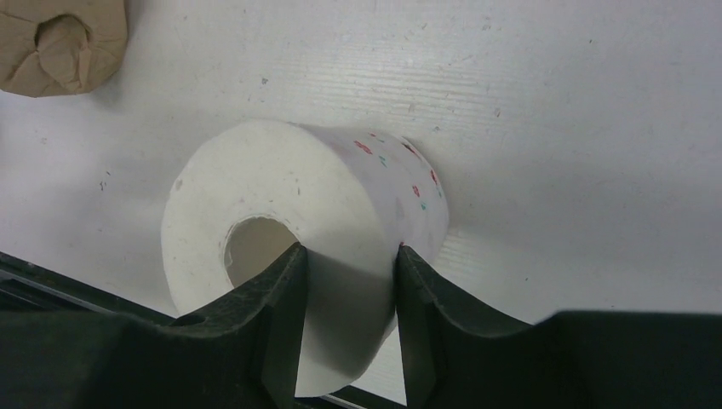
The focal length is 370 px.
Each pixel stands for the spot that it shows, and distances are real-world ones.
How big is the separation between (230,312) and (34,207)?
437mm

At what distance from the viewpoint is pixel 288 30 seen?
10.24 inches

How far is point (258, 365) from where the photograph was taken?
68mm

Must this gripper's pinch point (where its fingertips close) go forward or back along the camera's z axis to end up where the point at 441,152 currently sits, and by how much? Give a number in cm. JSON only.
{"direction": "forward", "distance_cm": 9.1}

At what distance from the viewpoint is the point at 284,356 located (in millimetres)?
92

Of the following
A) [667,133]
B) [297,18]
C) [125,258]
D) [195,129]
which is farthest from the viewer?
[125,258]

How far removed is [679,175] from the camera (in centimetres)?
20.2

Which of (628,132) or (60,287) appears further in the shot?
(60,287)

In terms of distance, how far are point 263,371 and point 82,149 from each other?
376mm

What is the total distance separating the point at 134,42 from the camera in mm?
304

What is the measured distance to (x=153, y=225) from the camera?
1.091 feet

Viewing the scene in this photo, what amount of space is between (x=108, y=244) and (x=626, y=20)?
441mm

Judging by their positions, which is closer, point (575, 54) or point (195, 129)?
point (575, 54)

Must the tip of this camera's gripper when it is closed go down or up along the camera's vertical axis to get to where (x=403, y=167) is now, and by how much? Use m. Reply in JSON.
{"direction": "up", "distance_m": 0.036}

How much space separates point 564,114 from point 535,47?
4.3cm

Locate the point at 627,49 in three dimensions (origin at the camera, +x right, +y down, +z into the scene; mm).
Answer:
(147, -84, 200)

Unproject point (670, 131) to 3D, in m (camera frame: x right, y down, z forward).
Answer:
(0.171, -0.040, 0.200)

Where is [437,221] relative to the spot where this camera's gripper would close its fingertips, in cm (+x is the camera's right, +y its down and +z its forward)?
(4.7, -0.9, 5.7)

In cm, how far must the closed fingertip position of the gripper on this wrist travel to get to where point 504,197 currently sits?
12.9

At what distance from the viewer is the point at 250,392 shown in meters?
0.065

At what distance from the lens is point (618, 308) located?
0.222 meters

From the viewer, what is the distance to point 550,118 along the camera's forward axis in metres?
0.217

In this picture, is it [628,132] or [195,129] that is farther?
[195,129]

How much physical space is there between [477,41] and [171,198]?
191mm

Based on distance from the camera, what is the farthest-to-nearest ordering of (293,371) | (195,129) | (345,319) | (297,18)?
(195,129), (297,18), (345,319), (293,371)

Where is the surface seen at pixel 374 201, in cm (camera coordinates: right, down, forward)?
(0.5, -0.1, 12.4)

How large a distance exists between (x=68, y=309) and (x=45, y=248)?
0.070 m
